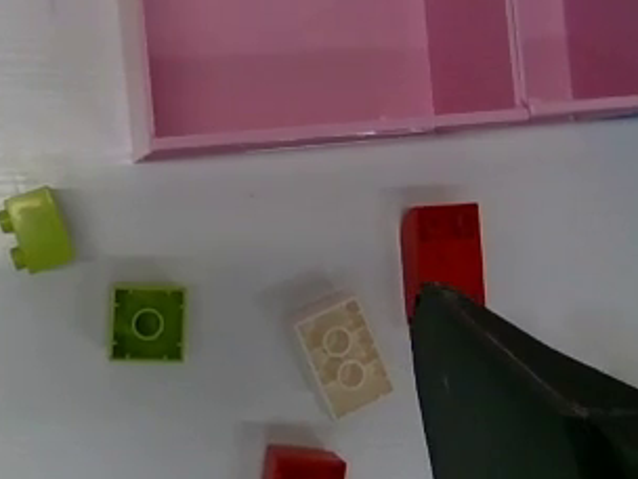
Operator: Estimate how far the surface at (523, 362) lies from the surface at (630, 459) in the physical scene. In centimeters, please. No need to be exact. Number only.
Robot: 3
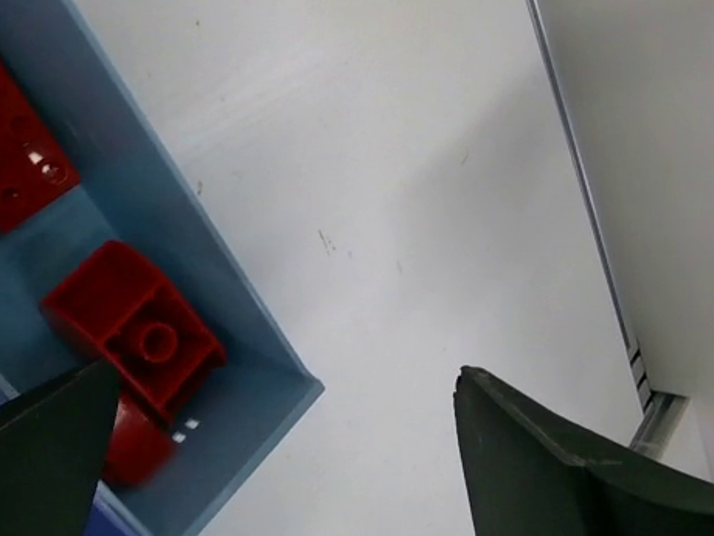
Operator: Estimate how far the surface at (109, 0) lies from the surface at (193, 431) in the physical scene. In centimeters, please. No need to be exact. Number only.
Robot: 16
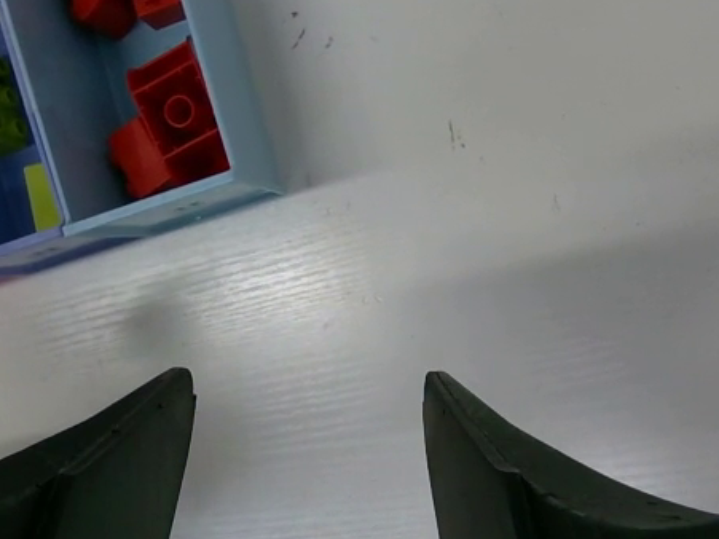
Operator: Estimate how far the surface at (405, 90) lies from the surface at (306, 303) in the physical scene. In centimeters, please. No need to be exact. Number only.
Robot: 11
